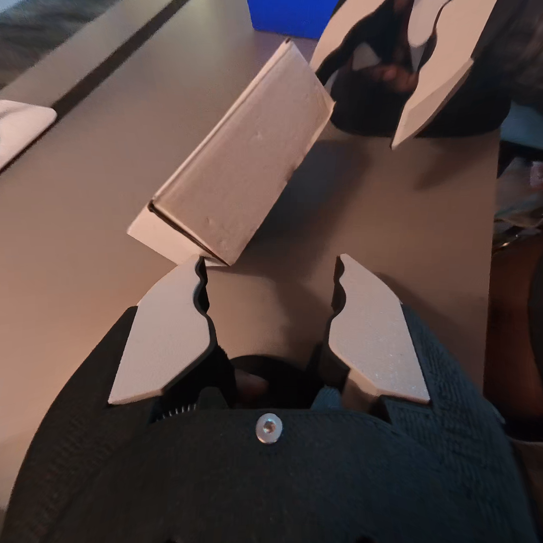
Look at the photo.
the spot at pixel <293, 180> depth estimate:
0.244 m
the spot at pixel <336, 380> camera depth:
0.071 m
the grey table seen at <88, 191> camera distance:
0.273 m
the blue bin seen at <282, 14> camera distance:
0.350 m
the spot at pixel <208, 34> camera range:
0.406 m
